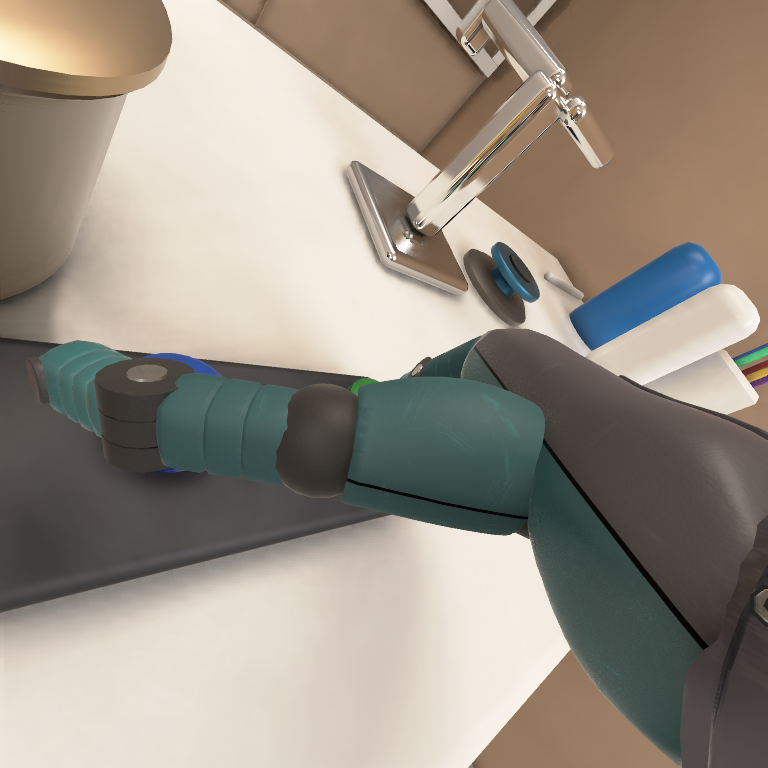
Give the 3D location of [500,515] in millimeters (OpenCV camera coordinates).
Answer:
(21, 24, 74)

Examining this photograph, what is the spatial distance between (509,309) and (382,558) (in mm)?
381

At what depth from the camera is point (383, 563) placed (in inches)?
8.01

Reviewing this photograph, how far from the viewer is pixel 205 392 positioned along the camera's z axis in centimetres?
7.4

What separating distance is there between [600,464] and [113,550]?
0.129m

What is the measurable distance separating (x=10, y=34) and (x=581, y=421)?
134mm

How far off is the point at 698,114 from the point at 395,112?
776mm

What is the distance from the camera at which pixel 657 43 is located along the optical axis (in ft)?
2.986

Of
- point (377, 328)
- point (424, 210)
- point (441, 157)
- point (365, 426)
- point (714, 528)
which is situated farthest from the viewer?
point (441, 157)

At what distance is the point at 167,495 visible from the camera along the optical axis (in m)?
0.133

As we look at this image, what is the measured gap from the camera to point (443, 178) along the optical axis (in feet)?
1.223

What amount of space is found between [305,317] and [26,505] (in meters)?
0.171

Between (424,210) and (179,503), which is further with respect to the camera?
(424,210)

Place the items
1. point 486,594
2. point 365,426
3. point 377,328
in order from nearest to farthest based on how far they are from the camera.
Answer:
point 365,426, point 486,594, point 377,328

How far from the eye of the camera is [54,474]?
0.116 m

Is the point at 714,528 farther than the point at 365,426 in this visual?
No

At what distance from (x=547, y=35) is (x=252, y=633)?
4.867 feet

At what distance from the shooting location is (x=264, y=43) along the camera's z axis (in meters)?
0.426

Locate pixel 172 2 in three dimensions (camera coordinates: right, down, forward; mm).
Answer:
(-176, -317, 336)

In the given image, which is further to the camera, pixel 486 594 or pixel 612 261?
pixel 612 261

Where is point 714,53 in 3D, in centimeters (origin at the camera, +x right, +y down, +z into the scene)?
(68.5, -68.5, 83.7)

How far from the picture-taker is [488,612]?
0.237 m

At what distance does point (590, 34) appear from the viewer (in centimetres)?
101.4
